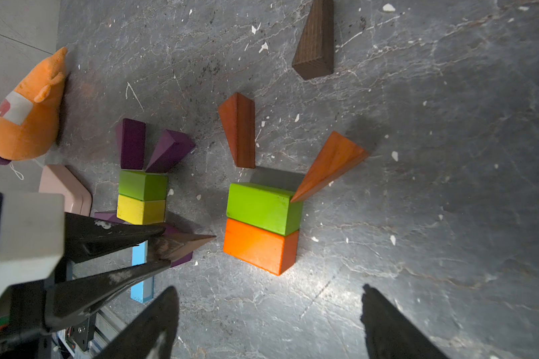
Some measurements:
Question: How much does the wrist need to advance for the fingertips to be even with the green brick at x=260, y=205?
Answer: 92 millimetres in the pointing direction.

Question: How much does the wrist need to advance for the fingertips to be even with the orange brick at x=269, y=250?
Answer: 72 millimetres in the pointing direction.

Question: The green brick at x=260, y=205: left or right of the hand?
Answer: Going by the photo, left.

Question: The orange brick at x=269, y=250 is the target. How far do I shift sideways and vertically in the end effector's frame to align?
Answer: You'd move 5 millimetres to the left and 47 millimetres down.

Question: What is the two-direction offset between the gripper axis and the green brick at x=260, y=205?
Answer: The in-plane displacement from the gripper axis to the green brick at x=260, y=205 amounts to 13 millimetres to the left and 21 millimetres down.

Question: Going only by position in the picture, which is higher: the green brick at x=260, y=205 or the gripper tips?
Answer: The green brick at x=260, y=205 is higher in the picture.

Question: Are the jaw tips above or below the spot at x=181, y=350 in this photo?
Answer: In the photo, the jaw tips are above the spot at x=181, y=350.

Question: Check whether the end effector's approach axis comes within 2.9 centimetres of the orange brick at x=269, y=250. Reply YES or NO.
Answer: NO

